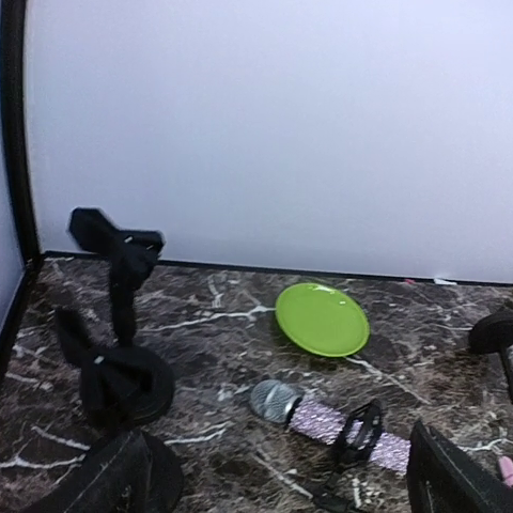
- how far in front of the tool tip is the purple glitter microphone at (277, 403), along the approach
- 22.9 cm
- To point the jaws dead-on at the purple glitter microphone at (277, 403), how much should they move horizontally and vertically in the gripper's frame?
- right 0.4 cm, down 22.1 cm
